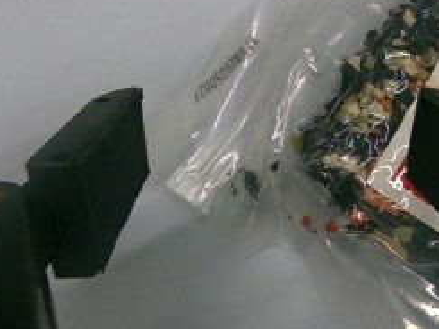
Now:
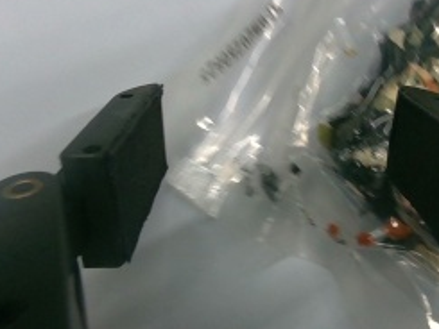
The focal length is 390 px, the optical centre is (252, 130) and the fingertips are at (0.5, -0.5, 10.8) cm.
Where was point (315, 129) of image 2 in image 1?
[289, 137]
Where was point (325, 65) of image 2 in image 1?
[295, 85]
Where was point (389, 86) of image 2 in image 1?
[349, 102]
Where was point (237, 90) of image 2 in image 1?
[222, 108]
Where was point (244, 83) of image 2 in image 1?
[226, 102]
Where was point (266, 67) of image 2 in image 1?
[246, 88]
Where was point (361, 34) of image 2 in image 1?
[324, 60]
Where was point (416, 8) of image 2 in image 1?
[370, 38]
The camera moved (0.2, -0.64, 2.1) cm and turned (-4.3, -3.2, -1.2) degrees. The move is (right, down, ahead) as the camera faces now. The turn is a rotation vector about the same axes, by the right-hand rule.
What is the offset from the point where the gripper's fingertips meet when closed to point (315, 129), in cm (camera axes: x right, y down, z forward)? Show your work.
Match in image 1: (289, 137)
Lens distortion: small
Corrected for the turn = (289, 137) rotated by (4.3, 3.2, 1.2) degrees = (311, 109)
Shift in y = 109 - 129 = -20 px
Pixels from centre = 109 - 130 = -21 px
Depth = (focal length * move down - pixels from centre * move ahead) / shift = (390 * (-0.64) - (-21) * 2.1) / (-20) = (-249.6 - (-44.1)) / (-20) = -205.5 / (-20) = 10.3 cm
Right of the camera = (x - centre x) * depth / focal length = (315 - 252) * 10.3 / 390 = 1.7 cm
Down from the camera = (y - centre y) * depth / focal length = (129 - 130) * 10.3 / 390 = 0.0 cm
Offset = (right, down, depth) - fingertips = (1.7, 0.0, 10.3) - (0.5, -0.5, 10.8) = (1.2, 0.5, -0.5) cm
If I closed now, would that point be between the fingertips? yes
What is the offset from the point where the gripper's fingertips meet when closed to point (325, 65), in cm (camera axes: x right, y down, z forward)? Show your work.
Match in image 1: (295, 85)
Lens distortion: small
Corrected for the turn = (295, 85) rotated by (4.3, 3.2, 1.2) degrees = (319, 56)
Shift in y = 56 - 65 = -9 px, too small to triangulate
Depth: about 11.5 cm
Right of the camera = (x - centre x) * depth / focal length = (325 - 252) * 11.5 / 390 = 2.2 cm
Down from the camera = (y - centre y) * depth / focal length = (65 - 130) * 11.5 / 390 = -1.9 cm
Offset = (right, down, depth) - fingertips = (2.2, -1.9, 11.5) - (0.5, -0.5, 10.8) = (1.7, -1.4, 0.7) cm
If I closed now, would that point be between the fingertips? maybe
